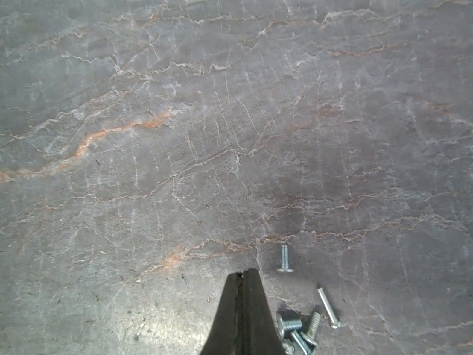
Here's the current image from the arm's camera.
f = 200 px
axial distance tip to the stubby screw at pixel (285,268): 0.033 metres
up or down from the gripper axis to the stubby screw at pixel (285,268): down
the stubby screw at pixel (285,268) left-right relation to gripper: right
